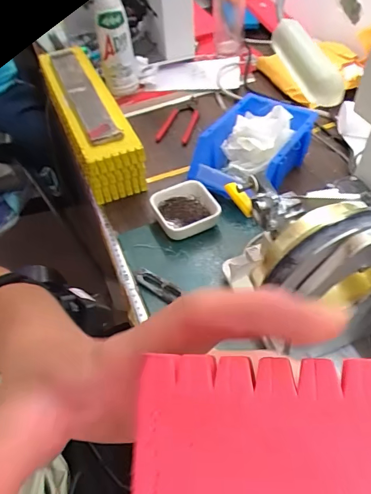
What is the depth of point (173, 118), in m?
0.718
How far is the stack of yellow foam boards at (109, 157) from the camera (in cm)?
64.8
